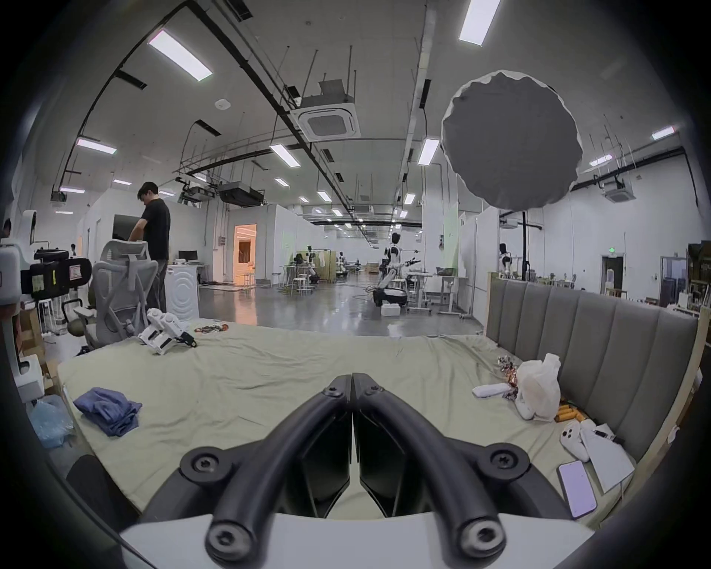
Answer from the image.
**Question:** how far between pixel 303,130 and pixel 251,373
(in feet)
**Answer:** 12.8 feet

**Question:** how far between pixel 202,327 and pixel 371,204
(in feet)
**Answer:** 25.1 feet

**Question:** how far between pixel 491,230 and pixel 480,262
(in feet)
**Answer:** 2.1 feet

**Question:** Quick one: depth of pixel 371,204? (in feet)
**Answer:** 25.5 feet

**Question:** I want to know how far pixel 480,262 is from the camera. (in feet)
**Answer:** 9.7 feet

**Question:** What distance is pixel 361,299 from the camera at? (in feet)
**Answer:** 16.7 feet

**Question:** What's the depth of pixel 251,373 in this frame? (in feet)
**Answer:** 2.2 feet

